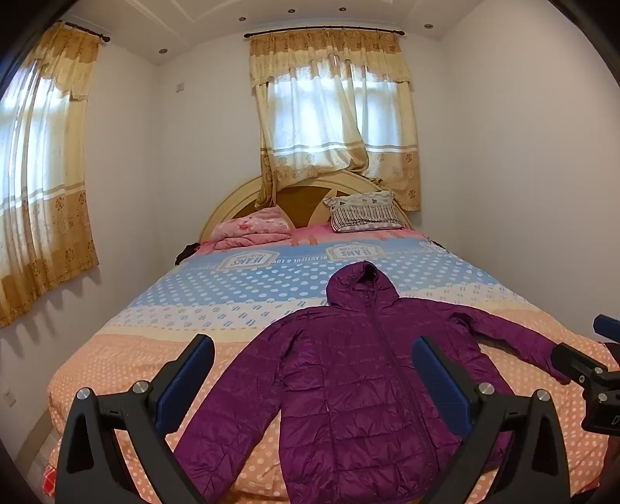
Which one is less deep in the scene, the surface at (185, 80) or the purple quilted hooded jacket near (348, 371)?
the purple quilted hooded jacket near (348, 371)
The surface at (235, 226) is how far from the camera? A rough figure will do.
approximately 1.6 meters
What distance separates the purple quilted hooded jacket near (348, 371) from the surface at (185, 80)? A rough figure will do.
approximately 2.8 meters
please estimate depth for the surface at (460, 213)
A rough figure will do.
approximately 2.0 meters
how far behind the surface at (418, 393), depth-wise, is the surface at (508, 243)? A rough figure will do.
approximately 1.0 meters
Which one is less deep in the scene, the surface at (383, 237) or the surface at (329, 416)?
the surface at (329, 416)
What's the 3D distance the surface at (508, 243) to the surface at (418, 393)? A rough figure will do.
approximately 1.7 meters
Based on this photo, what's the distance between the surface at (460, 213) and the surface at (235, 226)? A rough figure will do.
approximately 2.0 meters
